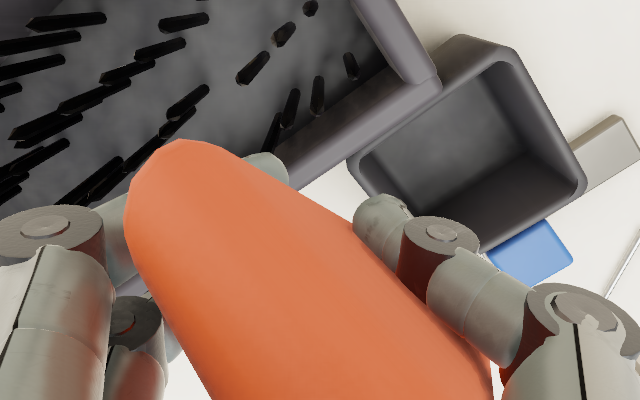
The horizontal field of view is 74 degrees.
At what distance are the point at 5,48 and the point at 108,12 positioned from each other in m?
0.08

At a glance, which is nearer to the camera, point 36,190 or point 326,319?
point 326,319

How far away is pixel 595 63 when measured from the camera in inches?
12.94

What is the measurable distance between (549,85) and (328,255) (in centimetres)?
34.2

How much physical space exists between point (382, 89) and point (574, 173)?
0.448 feet

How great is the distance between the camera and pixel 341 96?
1.018 feet

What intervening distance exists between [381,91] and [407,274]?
0.562 ft

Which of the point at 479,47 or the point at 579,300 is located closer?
the point at 579,300

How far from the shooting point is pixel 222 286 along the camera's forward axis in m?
0.05

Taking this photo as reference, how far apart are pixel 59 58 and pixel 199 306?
315 mm

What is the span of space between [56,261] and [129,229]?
0.042 feet

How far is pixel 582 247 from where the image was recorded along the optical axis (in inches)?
15.81

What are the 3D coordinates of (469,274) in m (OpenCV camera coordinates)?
(0.032, 0.016, 0.092)

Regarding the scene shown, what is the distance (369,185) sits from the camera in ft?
0.91

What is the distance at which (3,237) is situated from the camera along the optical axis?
69 mm

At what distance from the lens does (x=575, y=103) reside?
13.48 inches

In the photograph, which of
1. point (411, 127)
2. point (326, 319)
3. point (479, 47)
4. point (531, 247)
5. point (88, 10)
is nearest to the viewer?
point (326, 319)

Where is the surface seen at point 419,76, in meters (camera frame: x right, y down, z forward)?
(0.054, -0.067, 0.230)

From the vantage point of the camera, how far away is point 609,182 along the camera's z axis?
37.2 centimetres

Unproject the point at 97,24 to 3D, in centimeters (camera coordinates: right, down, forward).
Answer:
(-14.8, -11.7, 28.2)

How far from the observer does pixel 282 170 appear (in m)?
0.11

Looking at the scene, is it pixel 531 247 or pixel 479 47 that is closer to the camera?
pixel 479 47

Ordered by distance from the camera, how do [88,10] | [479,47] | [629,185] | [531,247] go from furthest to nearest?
[629,185] → [531,247] → [88,10] → [479,47]
